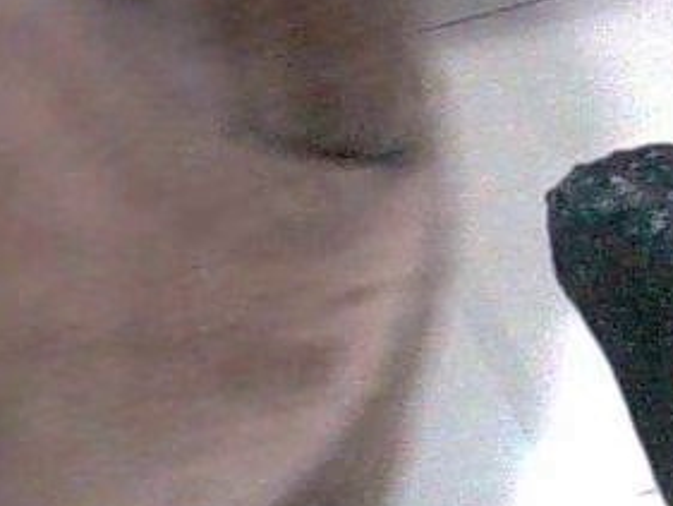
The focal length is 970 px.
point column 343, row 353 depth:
499 mm
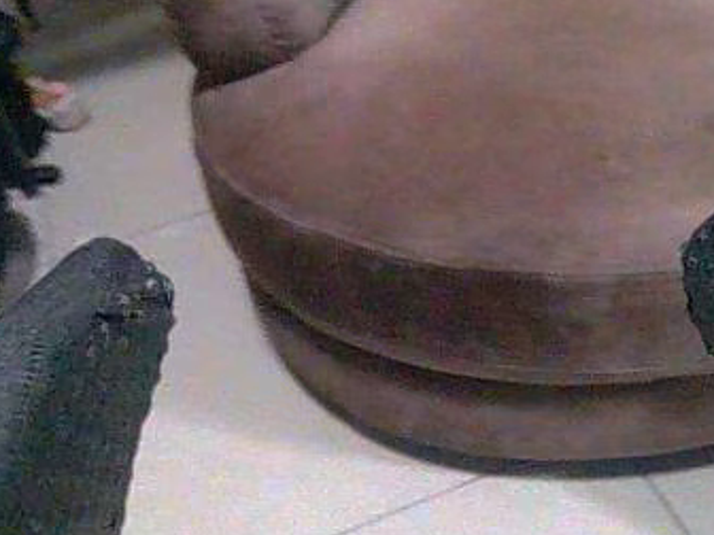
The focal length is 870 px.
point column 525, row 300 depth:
667 mm
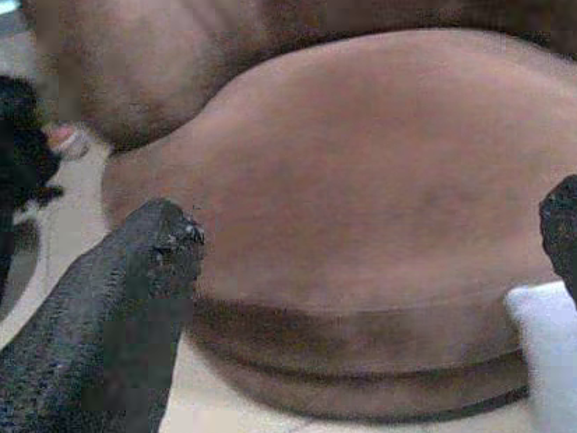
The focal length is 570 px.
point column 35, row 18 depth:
702 mm
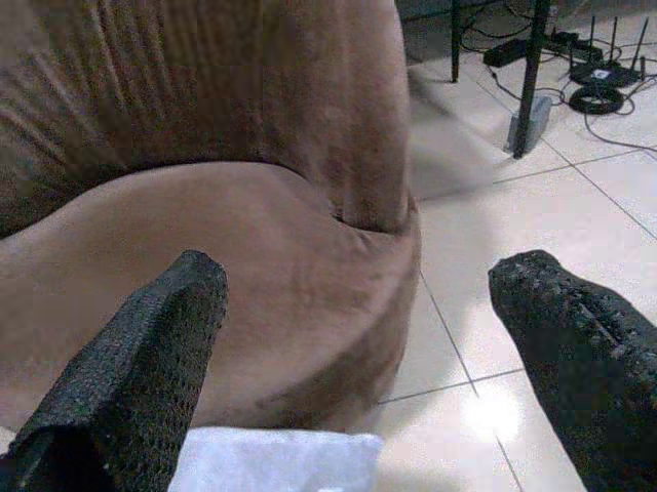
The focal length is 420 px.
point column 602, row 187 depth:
1119 mm
